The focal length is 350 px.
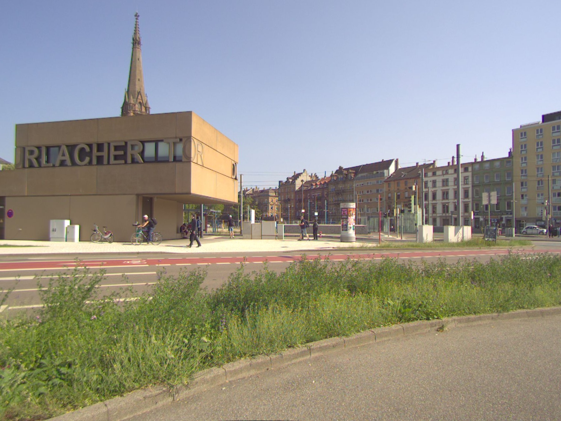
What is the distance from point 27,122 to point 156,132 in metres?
9.60

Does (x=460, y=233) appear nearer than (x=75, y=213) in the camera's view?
No

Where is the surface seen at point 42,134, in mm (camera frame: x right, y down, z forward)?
(-15621, -4786, 21861)

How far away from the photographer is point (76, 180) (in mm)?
21175

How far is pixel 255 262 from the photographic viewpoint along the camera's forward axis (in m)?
12.1

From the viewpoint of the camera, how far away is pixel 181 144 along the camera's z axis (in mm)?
20065

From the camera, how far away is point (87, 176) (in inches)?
830

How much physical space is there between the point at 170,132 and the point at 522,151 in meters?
86.3

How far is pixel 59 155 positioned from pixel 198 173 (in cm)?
917

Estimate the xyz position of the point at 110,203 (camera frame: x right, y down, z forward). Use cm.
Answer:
(-1053, -42, 2076)

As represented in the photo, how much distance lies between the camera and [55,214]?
846 inches

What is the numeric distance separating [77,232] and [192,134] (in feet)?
31.0

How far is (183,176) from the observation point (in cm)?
1996

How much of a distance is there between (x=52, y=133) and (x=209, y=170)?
34.1 ft

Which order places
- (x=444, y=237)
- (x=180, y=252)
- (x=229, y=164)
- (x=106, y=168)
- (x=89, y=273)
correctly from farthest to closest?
(x=229, y=164) > (x=444, y=237) > (x=106, y=168) > (x=180, y=252) > (x=89, y=273)

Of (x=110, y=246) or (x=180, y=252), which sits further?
(x=110, y=246)

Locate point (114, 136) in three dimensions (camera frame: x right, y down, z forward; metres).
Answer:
(-10.28, -4.40, 20.85)

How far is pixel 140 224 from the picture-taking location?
62.5 feet

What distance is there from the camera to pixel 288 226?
5306cm

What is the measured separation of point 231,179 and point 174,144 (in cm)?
773

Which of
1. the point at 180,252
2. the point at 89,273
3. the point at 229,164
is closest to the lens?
the point at 89,273

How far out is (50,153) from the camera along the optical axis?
81.2ft

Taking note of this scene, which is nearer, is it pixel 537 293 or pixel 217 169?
pixel 537 293
